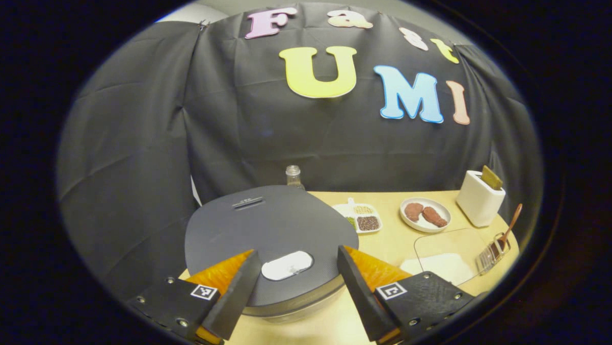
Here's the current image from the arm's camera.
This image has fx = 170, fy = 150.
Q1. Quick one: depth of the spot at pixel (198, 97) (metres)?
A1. 0.60 m

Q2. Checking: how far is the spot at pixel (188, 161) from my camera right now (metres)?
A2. 0.63 m

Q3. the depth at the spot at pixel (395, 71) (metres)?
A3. 0.54 m

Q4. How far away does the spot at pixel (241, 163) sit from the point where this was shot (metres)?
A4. 0.73 m

